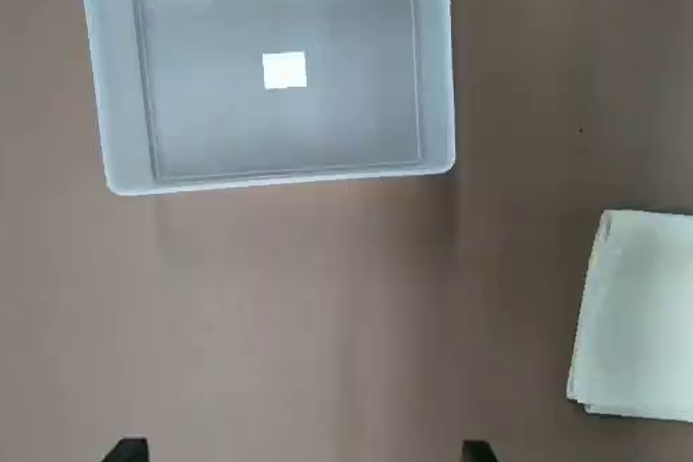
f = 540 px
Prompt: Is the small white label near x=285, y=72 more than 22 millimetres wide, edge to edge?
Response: yes

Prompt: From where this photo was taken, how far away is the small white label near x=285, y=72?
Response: roughly 57.3 centimetres

